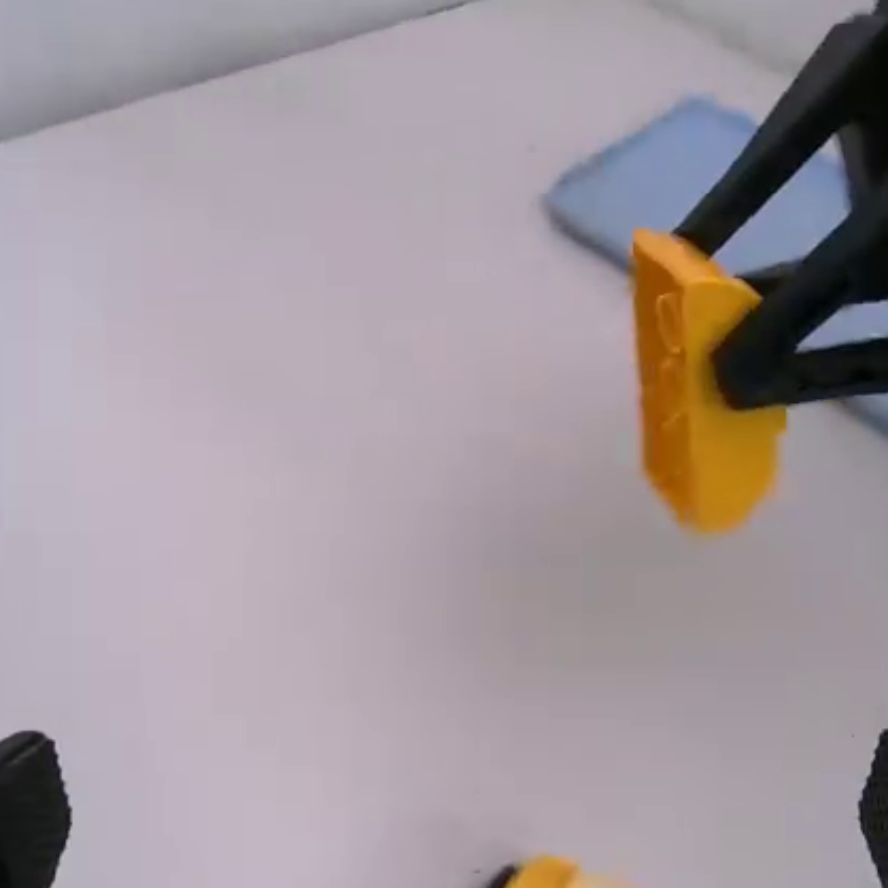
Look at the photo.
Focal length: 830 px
1. Give the up/down error between the gripper's forward axis and the small yellow block seen at (708, 449), measured in the wrist camera view.
up 0.4 cm
2. From the jaws, how far left or right is the small yellow block seen at (708, 449)?
[A] left 4.8 cm [B] right 4.8 cm
[B] right 4.8 cm
